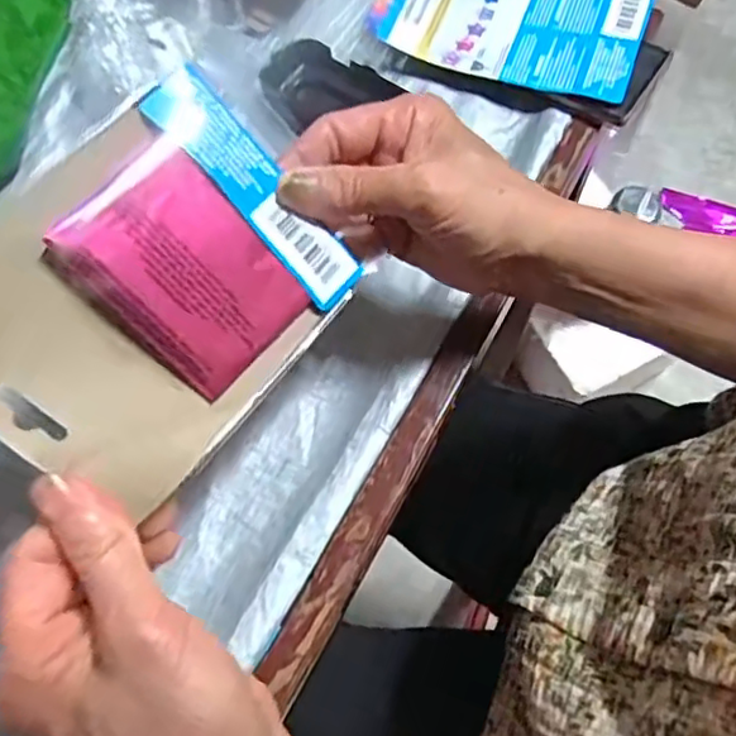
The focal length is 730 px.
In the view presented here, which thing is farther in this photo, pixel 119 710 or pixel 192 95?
pixel 192 95

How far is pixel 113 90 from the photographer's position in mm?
465

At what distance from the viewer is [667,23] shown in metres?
1.412

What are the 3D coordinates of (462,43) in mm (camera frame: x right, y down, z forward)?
(66, -225, 487)

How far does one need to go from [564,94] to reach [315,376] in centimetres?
24.7

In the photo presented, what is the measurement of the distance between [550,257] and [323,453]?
6.42 inches

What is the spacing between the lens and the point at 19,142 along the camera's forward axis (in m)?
0.479

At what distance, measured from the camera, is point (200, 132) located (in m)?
0.299

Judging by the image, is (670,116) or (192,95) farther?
(670,116)

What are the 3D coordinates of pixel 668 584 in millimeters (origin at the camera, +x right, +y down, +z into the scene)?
(127, 91, 298)

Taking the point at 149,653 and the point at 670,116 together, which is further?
the point at 670,116

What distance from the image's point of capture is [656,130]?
4.409ft

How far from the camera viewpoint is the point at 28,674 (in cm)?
26.5

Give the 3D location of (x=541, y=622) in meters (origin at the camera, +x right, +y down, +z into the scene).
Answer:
(0.087, 0.125, 0.358)

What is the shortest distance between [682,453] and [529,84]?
0.890 ft

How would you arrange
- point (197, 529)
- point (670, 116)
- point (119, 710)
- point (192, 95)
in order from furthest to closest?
point (670, 116) → point (197, 529) → point (192, 95) → point (119, 710)

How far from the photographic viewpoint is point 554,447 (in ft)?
1.901

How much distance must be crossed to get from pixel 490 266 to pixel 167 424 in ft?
0.514

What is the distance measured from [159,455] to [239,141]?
13.3 cm

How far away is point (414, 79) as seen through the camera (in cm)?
49.3

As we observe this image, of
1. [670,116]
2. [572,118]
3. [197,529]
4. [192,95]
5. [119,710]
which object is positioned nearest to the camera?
[119,710]

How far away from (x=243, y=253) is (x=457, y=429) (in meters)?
0.335

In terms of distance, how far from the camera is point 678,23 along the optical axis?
141.1 centimetres
